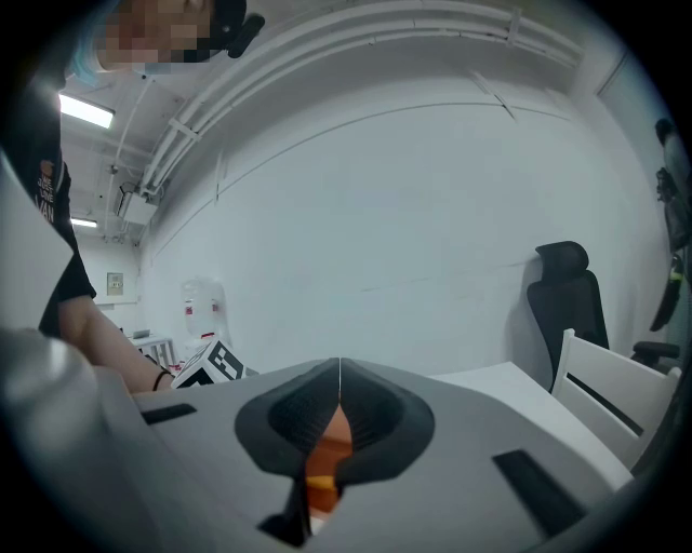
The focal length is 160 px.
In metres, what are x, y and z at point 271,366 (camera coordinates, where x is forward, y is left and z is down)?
(0.944, 0.475, 0.595)

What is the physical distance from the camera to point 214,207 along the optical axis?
1.236 m

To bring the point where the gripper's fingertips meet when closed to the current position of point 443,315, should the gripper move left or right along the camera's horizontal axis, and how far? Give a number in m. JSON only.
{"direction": "right", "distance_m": 0.455}

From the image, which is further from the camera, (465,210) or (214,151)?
(214,151)

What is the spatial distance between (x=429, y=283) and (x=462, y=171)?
61.1 cm

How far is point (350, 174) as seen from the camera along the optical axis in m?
0.822

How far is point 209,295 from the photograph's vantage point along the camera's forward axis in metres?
1.057

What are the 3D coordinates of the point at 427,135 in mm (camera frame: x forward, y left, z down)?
(691, -472, -799)

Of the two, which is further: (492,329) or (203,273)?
(203,273)

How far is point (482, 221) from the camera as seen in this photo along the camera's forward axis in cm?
61.1

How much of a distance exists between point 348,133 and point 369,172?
1.192 feet

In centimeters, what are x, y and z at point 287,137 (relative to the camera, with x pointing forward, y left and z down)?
(100.3, 44.3, -108.1)

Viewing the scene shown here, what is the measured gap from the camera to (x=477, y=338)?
0.600m

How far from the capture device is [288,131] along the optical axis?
1018mm

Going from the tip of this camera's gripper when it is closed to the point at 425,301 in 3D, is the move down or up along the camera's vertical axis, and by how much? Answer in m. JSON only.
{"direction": "down", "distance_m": 0.061}

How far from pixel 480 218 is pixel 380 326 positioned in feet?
2.326

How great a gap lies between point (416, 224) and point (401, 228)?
0.246 ft

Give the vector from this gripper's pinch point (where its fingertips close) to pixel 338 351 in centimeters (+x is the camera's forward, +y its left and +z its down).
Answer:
(69.5, 2.0, 33.7)

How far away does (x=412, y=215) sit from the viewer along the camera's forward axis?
71.7cm

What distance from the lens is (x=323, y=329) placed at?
2.736 ft

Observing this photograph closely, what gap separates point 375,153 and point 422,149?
0.846 ft

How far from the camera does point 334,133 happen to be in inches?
34.19

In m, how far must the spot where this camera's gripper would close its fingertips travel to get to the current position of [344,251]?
0.731

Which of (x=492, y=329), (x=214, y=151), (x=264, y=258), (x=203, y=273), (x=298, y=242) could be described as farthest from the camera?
(x=214, y=151)

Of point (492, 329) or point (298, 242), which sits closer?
point (492, 329)

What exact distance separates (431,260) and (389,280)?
0.699 feet

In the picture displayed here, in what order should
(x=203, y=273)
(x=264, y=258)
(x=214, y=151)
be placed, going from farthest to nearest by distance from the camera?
(x=214, y=151)
(x=203, y=273)
(x=264, y=258)
